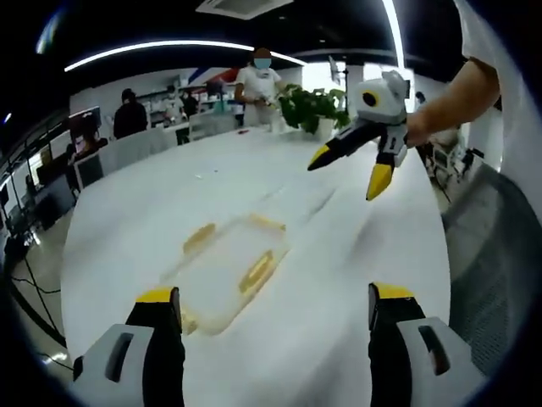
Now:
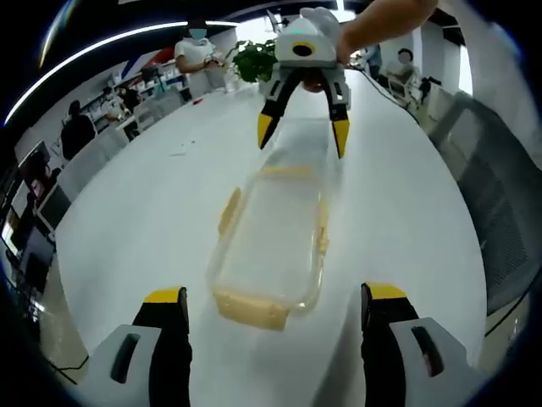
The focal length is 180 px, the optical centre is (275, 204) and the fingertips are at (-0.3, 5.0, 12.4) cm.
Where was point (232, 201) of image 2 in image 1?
[203, 231]
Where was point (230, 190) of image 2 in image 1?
[206, 222]
